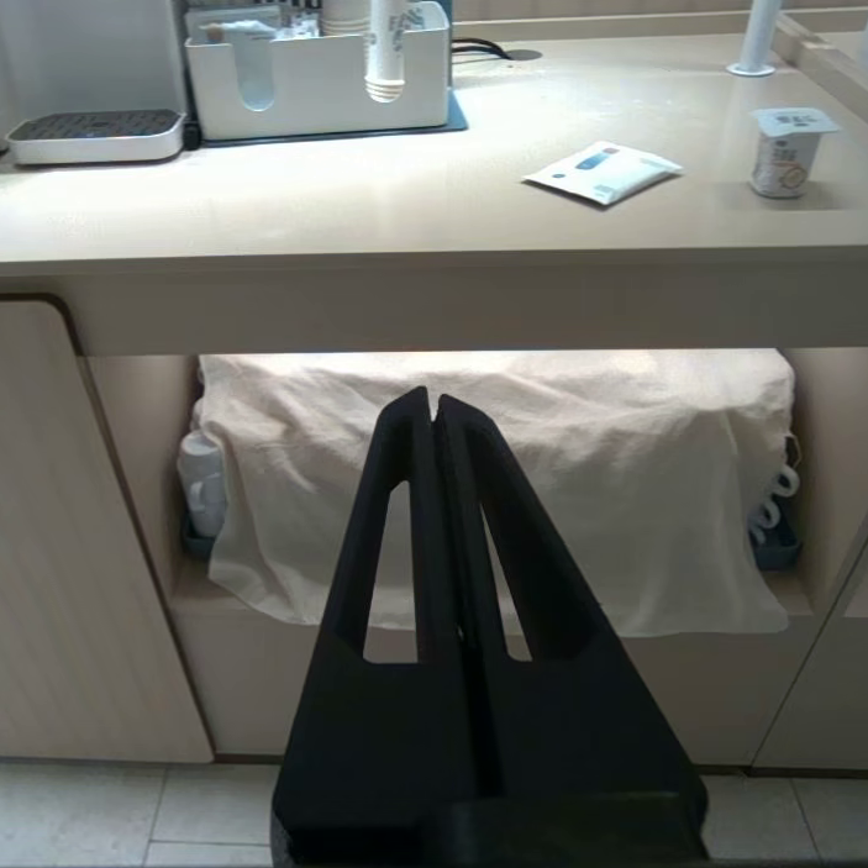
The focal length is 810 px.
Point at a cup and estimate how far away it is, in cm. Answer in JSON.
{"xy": [784, 152], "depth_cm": 69.0}
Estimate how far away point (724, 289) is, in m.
0.67
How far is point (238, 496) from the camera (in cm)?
100.3
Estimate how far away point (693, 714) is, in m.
1.11
